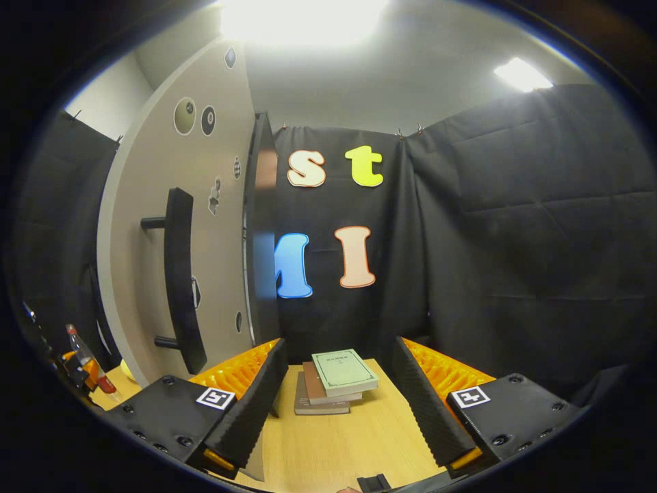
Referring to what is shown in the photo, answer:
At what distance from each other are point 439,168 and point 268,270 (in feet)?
2.738

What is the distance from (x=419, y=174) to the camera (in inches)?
37.01

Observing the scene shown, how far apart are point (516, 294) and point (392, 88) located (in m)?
1.613

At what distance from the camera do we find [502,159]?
0.531 meters

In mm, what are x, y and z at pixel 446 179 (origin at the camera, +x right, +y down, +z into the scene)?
(489, -325, 779)

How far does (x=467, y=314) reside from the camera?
2.080 feet

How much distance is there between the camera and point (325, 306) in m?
0.899

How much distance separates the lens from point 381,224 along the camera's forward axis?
38.84 inches

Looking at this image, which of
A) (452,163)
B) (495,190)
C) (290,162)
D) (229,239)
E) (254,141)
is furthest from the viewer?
(290,162)

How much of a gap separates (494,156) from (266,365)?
2.969ft

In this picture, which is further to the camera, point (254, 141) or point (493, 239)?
point (493, 239)

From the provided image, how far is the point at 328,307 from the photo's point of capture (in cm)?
90.1

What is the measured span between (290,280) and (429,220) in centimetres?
65.1

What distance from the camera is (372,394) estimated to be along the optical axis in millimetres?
533

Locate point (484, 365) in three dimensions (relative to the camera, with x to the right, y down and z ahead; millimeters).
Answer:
(538, 471, 503)

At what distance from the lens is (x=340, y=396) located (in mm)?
468

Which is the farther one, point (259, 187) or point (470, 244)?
point (470, 244)

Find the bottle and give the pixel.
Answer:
(84, 359)
